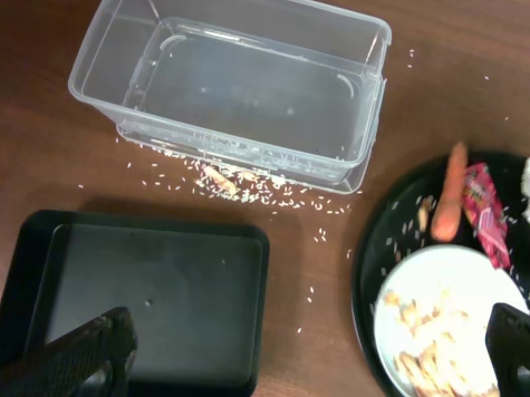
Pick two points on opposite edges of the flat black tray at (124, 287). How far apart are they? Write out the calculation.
Real size ≈ 26.8 cm
Opposite edges: (3, 295), (262, 316)
Size in the image = √((262 - 3)² + (316 - 295)²) = 260 px
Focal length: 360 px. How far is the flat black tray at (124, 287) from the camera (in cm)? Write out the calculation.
Depth = focal length × real size / size in the image = 360 × 26.8 / 260 = 37.1 cm
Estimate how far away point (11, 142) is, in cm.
44.4
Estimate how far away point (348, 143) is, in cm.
47.7
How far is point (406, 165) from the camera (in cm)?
48.3
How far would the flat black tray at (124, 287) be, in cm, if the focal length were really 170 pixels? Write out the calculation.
Depth = focal length × real size / size in the image = 170 × 26.8 / 260 = 17.5 cm
